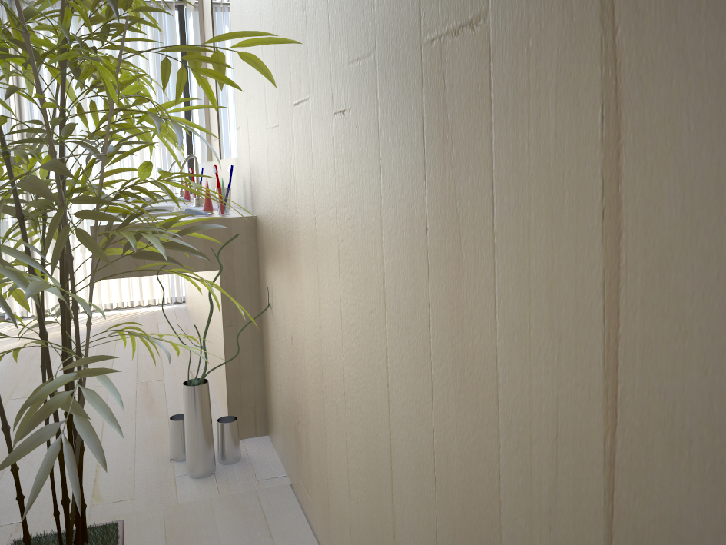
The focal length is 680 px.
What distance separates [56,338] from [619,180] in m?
3.96

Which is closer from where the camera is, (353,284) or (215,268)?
(353,284)

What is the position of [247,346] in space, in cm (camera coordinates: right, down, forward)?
(-40, 25, 236)

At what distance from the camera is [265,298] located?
2.25 m

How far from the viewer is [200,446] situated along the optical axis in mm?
2104

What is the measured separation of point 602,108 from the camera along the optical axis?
55cm

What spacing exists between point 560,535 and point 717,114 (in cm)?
43

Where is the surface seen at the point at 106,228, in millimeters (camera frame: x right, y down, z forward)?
(-432, -74, 1135)

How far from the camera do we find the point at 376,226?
3.68 ft

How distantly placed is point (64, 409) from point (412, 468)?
0.52 metres

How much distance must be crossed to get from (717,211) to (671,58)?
0.11 metres

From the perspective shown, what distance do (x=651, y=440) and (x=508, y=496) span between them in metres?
0.27

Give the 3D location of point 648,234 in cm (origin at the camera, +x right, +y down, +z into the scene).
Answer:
(22, -3, 52)

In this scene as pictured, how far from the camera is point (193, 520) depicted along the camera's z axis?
6.14 ft

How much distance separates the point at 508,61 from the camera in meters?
0.68

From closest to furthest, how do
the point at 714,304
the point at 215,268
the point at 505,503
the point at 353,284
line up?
1. the point at 714,304
2. the point at 505,503
3. the point at 353,284
4. the point at 215,268

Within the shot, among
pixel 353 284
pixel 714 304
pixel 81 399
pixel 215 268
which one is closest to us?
pixel 714 304

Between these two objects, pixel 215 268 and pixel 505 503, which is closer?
pixel 505 503

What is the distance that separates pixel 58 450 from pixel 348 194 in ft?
2.09

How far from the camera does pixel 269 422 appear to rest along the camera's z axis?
93.7 inches

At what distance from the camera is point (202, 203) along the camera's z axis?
2.78 m

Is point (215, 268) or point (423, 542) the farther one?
point (215, 268)

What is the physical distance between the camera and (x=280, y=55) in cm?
172
